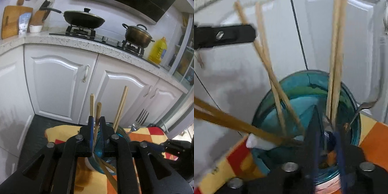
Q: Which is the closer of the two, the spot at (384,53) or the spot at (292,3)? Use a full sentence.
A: The spot at (384,53) and the spot at (292,3) differ in depth, and the closer of them is the spot at (384,53).
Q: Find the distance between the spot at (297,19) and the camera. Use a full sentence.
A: In camera coordinates, the spot at (297,19) has a depth of 28.5 in.
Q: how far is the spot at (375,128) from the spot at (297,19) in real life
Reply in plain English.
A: Straight-line distance, the spot at (297,19) to the spot at (375,128): 23.7 in.
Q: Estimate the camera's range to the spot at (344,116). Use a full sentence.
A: The spot at (344,116) lies at roughly 7.5 in from the camera.
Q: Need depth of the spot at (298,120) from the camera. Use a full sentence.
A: The z-distance from the camera to the spot at (298,120) is 8.7 in.
